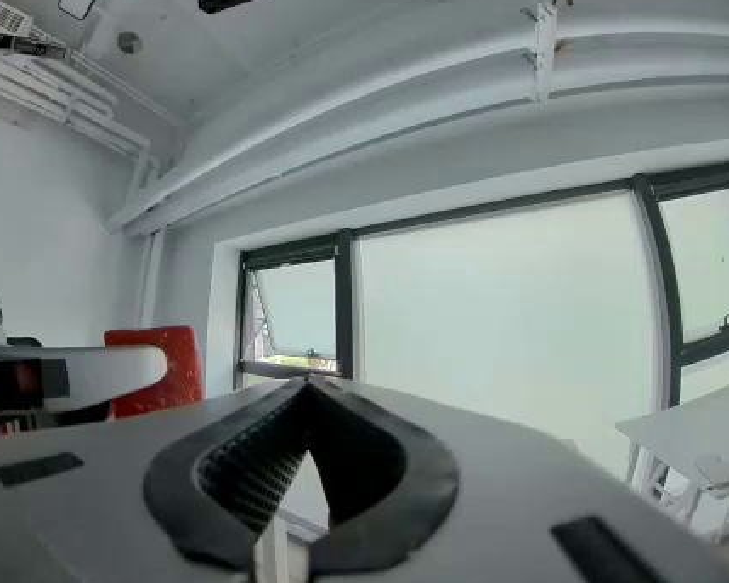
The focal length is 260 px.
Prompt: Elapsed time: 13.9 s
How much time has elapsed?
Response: The elapsed time is 13.9 s.

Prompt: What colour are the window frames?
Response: The window frames are dark grey.

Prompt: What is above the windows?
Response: Long pipes run along the wall above the windows.

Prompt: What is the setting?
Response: An indoor room with large windows

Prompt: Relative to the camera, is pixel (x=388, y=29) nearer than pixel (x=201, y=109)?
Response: Yes.

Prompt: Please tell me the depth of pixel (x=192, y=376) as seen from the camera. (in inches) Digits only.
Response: 5.5

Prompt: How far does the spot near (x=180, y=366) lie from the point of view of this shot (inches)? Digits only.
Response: 5.3

